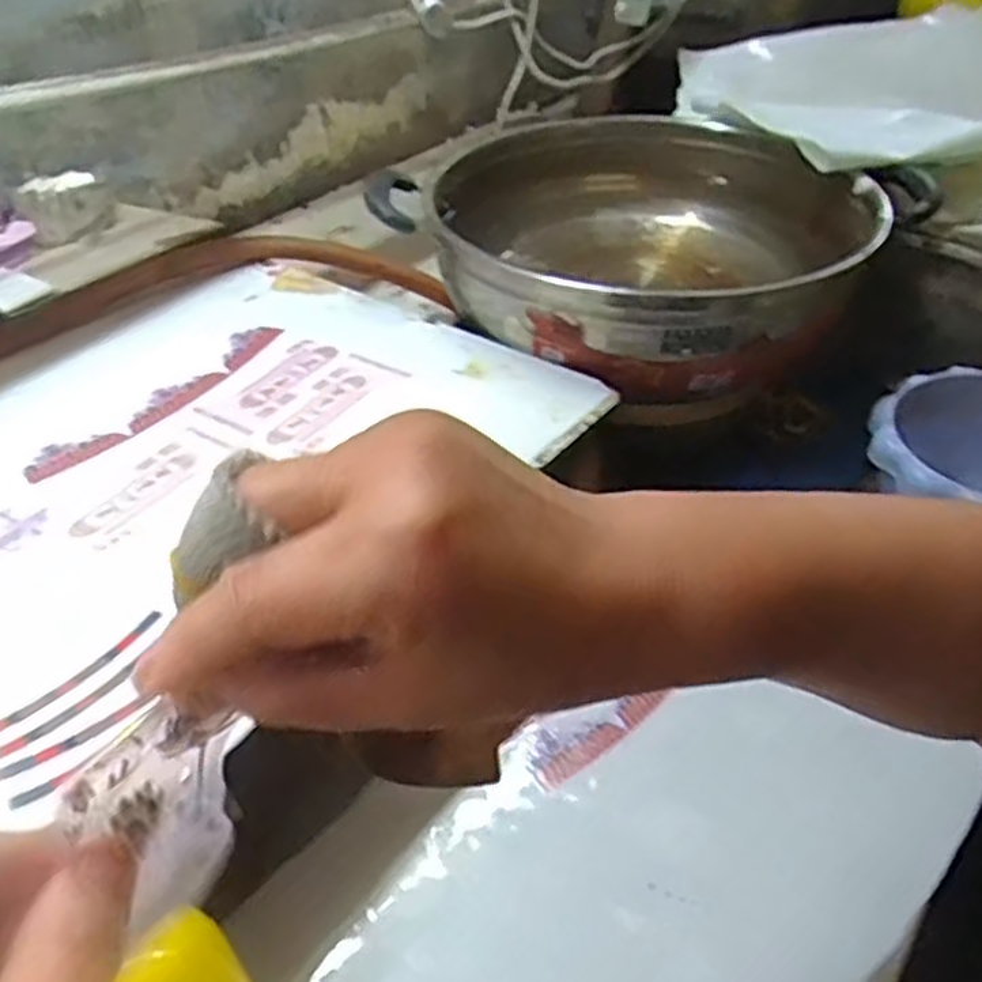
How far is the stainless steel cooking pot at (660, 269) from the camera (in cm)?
72.8
